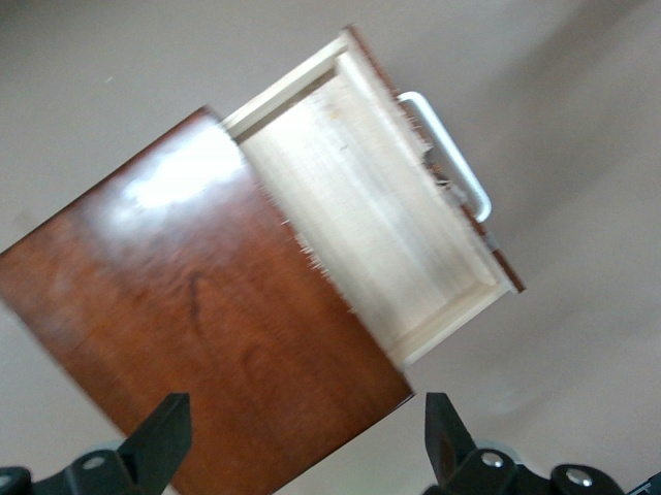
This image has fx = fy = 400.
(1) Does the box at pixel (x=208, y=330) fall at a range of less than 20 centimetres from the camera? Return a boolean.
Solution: false
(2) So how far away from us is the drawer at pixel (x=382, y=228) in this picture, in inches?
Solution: 18.4 inches
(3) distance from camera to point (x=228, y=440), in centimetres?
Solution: 39.6 centimetres
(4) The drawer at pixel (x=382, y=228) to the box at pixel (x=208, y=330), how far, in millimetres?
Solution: 223 millimetres
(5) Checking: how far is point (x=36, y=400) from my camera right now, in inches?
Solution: 23.2 inches
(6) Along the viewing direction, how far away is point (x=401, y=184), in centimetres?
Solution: 46.3 centimetres
